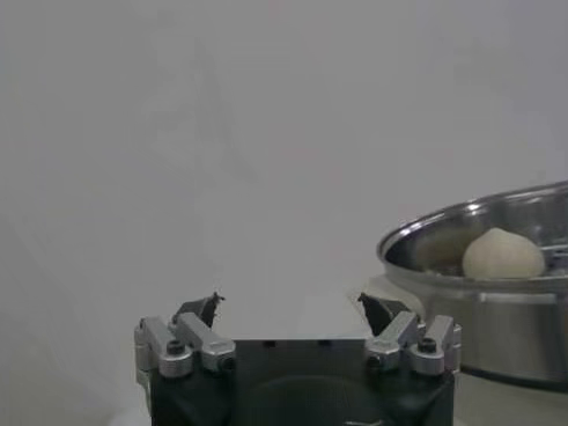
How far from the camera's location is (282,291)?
0.661 metres

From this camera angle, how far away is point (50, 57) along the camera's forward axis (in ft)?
1.833

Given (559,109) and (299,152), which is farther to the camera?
(559,109)

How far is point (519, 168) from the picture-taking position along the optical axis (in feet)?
2.324

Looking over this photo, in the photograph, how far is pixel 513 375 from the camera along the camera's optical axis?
255 millimetres

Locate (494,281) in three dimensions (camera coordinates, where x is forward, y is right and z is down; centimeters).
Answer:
(25.0, 13.6, 4.4)

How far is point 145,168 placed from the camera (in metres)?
0.599

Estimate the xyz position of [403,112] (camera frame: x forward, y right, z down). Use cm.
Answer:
(66.0, 20.4, -17.2)

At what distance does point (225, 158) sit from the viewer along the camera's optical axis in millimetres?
619

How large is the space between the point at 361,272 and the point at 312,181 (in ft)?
0.608

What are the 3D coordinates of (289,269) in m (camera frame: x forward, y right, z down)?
(0.658, 0.009, 0.096)

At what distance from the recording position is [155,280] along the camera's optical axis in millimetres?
621

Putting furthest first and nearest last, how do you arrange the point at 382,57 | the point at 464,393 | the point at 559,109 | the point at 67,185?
the point at 559,109 → the point at 382,57 → the point at 67,185 → the point at 464,393

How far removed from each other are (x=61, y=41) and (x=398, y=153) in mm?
567

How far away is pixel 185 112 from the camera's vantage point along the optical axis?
1.972ft

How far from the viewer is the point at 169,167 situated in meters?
0.605

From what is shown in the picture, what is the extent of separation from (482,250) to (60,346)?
636mm

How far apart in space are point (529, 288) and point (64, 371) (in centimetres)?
67.2

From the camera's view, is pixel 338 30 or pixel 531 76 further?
pixel 531 76

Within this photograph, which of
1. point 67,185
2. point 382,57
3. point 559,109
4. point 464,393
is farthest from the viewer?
point 559,109

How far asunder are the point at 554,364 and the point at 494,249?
170 mm

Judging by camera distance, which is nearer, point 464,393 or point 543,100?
point 464,393

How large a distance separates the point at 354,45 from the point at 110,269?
54.3 centimetres
